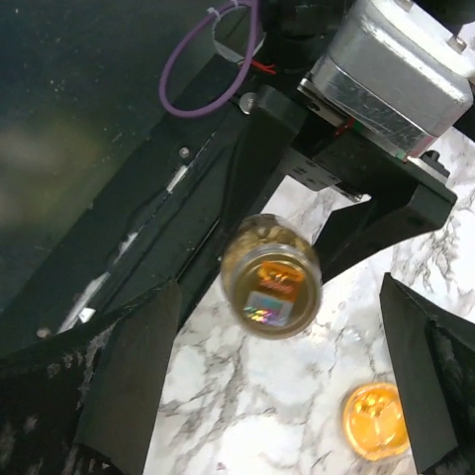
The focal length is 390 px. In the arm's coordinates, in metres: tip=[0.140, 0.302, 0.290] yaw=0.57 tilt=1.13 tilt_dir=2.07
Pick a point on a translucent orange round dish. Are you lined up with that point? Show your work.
Translucent orange round dish: at (374, 426)
Where the gripper would land, going straight down: (275, 295)
Error right in the picture ~ 0.128 m
Error up in the picture ~ -0.104 m
Picture right, in the arm's axes = (cos(yaw), sin(yaw)) = (cos(0.57), sin(0.57)) = (0.842, 0.540)
Picture up, in the arm's axes = (-sin(yaw), cos(yaw)) = (-0.540, 0.842)
Move = error right * picture right + error up * picture up = 0.128 * (0.842, 0.540) + (-0.104) * (-0.540, 0.842) = (0.164, -0.018) m
Goal = tip + move = (0.140, 0.302) + (0.164, -0.018) = (0.304, 0.284) m
Length of the move = sqrt(0.164**2 + (-0.018)**2) = 0.165 m
Lined up (within 0.02 m)? 0.165 >= 0.02, so no
